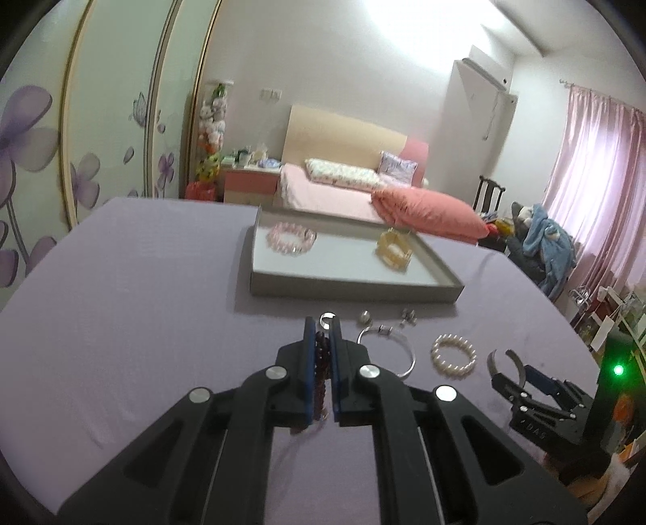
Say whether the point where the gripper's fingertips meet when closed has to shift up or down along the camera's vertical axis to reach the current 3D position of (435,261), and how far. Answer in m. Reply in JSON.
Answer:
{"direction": "up", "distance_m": 0.038}

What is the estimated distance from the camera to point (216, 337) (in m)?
0.23

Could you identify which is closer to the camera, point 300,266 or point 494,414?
point 494,414

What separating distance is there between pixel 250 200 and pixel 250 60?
132.3 centimetres

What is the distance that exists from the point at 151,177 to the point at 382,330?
159.7cm

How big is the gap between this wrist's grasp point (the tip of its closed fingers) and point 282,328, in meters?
0.14

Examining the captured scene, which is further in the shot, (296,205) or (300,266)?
(296,205)

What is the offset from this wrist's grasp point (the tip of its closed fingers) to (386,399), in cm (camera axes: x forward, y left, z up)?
(-7.0, -1.8, -0.3)

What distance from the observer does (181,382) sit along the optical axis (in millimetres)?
174

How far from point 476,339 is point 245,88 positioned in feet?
7.77

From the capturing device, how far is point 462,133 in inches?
90.79

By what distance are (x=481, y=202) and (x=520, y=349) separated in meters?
2.79

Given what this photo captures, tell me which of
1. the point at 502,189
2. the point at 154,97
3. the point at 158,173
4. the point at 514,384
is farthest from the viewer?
the point at 502,189

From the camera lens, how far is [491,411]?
0.20m

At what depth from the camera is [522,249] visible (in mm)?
1640

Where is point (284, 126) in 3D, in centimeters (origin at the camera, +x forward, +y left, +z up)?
(200.6, 34.3, 125.3)

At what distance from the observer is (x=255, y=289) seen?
0.29 m

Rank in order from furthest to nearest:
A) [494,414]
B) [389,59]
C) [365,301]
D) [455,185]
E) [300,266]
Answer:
[455,185], [389,59], [300,266], [365,301], [494,414]

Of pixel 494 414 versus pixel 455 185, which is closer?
pixel 494 414

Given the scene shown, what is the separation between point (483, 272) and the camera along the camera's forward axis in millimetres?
520

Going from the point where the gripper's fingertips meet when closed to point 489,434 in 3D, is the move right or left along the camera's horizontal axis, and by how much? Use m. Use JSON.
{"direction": "right", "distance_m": 0.044}

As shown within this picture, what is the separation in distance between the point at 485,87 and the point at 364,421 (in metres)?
3.57

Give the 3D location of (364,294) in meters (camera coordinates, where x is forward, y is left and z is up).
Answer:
(0.323, -0.056, -0.041)

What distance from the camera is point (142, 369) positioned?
6.61 inches

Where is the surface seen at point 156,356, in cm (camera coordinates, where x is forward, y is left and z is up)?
(18.4, 15.8, -8.8)

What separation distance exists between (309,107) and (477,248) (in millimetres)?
1982

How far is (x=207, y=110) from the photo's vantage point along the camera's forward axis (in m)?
1.59
